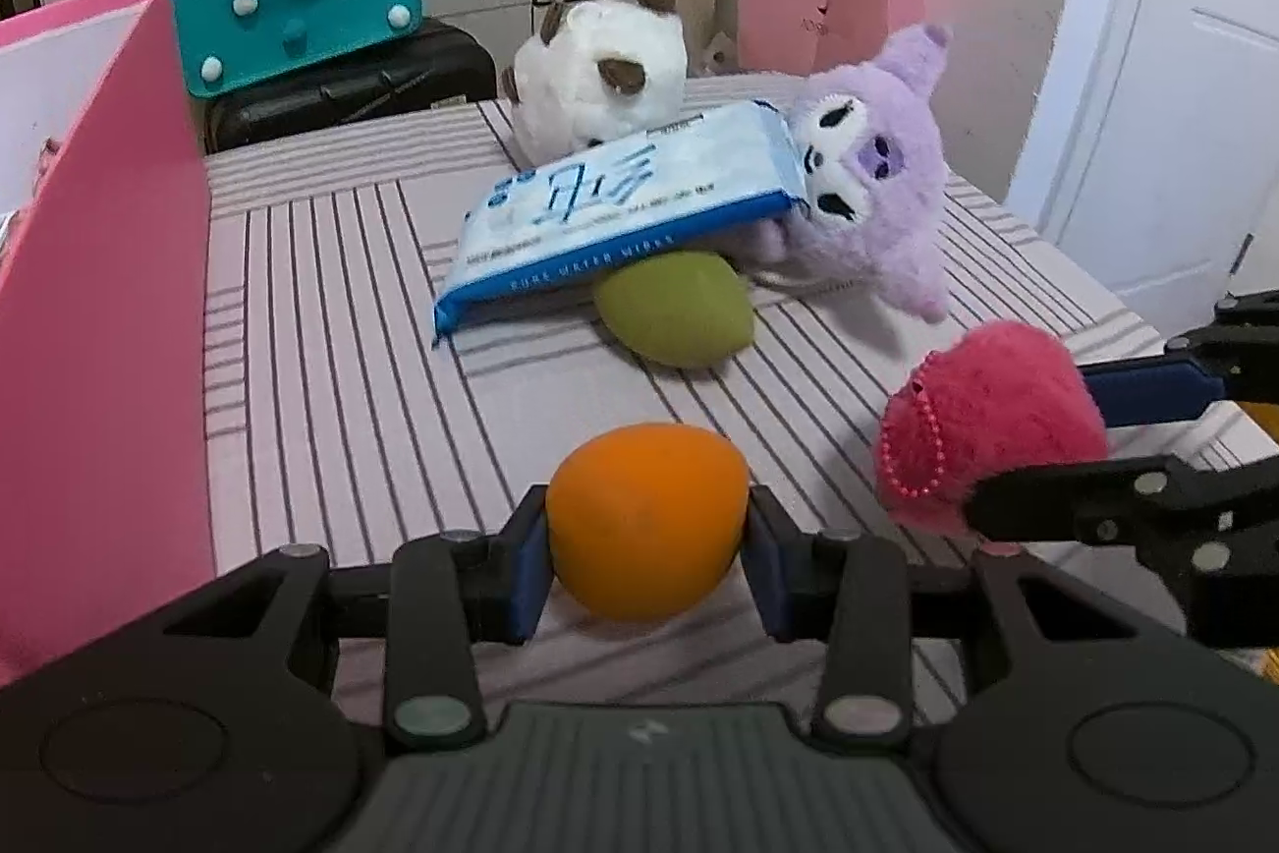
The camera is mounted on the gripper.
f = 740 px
Operator: Someone told to hand over the right one of the white-brown plush seen at (603, 70) and the purple plush seen at (876, 177), as seen in this photo, gives the white-brown plush seen at (603, 70). Was that wrong?
Robot: yes
Operator: Would the horizontal pixel coordinate of the centre be larger than that of the open pink box seen at (78, 276)?
Robot: yes
Operator: In a selfie-style mirrored version of this photo, is the purple plush seen at (876, 177) on the right side?
Robot: no
Operator: If a lamp at the camera lit two equally pale objects, which would get less light, the orange soft egg-shaped sponge seen at (647, 517) or the green sponge seen at (677, 310)?
Robot: the green sponge
